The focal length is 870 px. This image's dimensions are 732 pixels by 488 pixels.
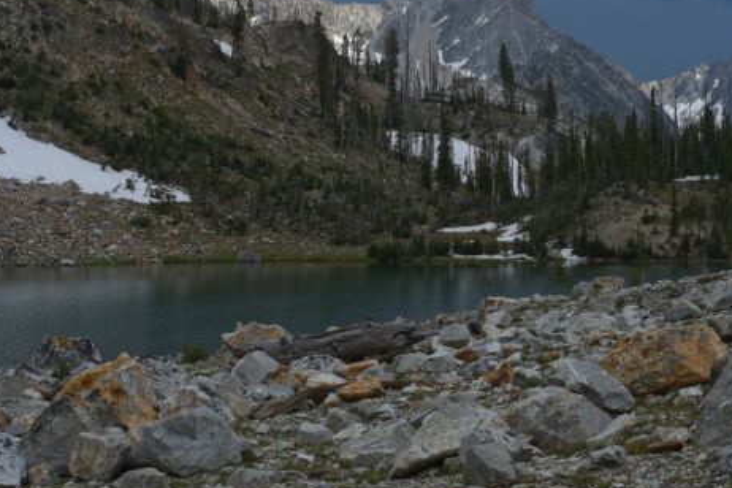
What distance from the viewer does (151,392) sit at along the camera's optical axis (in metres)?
20.4

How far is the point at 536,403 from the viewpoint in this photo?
15.2 metres

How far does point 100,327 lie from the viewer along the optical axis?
174ft

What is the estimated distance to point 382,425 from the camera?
1746cm

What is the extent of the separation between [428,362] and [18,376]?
12.6 m

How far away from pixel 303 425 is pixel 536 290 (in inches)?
2111

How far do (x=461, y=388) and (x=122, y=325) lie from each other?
3673 cm

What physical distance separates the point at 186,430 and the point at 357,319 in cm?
3869

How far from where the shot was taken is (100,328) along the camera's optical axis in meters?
52.3

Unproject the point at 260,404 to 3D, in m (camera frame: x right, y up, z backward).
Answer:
(-2.80, -4.29, -23.34)

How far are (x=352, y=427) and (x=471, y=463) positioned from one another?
5.68 metres

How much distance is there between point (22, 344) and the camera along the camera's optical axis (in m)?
46.3

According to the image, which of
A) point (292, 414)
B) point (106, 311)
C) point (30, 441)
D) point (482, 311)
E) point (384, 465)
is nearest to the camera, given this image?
point (384, 465)

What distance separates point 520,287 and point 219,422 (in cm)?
5990

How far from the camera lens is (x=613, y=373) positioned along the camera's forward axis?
690 inches

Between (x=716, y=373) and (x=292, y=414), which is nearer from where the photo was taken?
(x=716, y=373)

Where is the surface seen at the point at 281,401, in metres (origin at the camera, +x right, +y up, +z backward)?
(-2.21, -4.11, -22.83)

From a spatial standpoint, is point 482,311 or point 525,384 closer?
point 525,384

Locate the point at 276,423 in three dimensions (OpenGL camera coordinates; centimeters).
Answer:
(-213, -429, -2087)

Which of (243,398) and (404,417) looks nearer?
(404,417)

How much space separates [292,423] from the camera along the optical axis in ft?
67.4

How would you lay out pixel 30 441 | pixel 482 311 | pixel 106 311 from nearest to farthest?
pixel 30 441 < pixel 482 311 < pixel 106 311

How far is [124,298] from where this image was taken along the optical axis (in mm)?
67791
